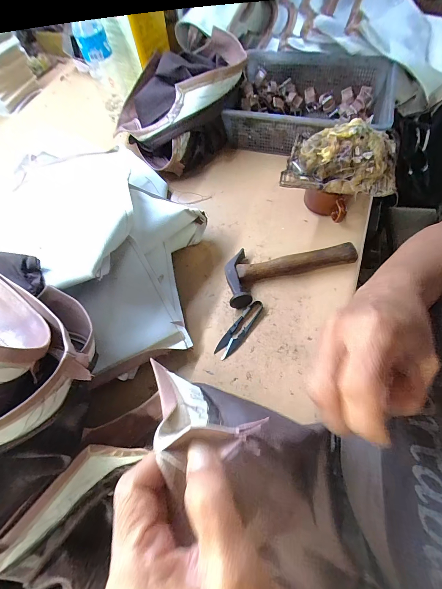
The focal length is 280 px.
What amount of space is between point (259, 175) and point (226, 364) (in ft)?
1.217

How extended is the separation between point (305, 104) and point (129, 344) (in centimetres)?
62.0

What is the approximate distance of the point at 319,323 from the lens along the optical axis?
0.398 meters

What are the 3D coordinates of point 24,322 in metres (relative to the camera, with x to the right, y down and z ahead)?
(-0.191, 0.027, 0.269)

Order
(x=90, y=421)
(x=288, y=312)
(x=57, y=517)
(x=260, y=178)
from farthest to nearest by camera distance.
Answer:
1. (x=260, y=178)
2. (x=288, y=312)
3. (x=90, y=421)
4. (x=57, y=517)

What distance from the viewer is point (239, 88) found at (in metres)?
0.526

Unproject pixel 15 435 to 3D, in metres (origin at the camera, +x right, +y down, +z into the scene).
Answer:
(-0.164, 0.113, 0.221)

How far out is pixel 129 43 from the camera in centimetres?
57.9

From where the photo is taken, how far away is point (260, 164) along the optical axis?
1.828 feet

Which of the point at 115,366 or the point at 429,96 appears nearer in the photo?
the point at 115,366

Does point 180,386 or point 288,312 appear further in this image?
point 288,312

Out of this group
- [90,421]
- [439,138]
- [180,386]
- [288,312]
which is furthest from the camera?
[439,138]

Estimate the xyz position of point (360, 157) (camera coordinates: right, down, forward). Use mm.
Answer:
(196, -192, 388)

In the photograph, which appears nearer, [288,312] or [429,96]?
[288,312]

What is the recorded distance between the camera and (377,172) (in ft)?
1.305

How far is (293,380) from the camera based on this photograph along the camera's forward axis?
0.365 meters

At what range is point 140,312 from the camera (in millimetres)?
375

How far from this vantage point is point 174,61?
50.5 cm

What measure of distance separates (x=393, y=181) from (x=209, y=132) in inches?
12.96

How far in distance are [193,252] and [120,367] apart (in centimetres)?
21.8

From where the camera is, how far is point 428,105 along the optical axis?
59.5 cm

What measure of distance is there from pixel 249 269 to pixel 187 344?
14.6cm

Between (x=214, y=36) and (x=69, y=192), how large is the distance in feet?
1.509
